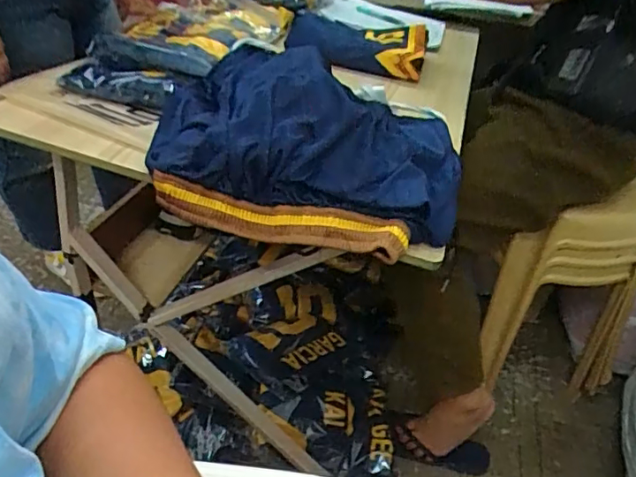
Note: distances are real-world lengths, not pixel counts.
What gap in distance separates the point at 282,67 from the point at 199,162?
0.18 m

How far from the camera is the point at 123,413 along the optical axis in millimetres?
293

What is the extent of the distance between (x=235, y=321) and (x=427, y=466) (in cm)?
52.0

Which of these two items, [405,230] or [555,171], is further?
[555,171]

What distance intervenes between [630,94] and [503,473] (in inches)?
29.24

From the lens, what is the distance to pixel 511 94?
3.159 ft

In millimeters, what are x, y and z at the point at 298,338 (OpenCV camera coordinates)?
(-42, 211, 1142)

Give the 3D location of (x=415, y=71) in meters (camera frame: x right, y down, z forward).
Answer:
(0.181, -0.308, 1.003)

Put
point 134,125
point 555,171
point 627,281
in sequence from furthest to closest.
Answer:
1. point 627,281
2. point 555,171
3. point 134,125

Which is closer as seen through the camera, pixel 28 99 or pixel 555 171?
pixel 28 99

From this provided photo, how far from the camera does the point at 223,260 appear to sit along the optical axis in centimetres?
141.2

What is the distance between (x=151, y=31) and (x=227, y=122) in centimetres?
38.1

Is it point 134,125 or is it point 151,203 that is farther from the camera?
point 151,203

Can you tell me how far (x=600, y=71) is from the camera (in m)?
0.83

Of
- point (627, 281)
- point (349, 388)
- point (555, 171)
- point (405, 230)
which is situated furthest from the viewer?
point (349, 388)

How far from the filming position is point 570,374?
127.6 cm

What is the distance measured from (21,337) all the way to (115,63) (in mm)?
641

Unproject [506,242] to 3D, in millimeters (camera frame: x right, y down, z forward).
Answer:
(350, 7, 1005)

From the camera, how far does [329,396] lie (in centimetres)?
110.2

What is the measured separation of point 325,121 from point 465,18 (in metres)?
0.90

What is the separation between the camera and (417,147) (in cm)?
63.8

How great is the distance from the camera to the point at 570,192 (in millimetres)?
938

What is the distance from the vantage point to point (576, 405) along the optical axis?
1212 mm
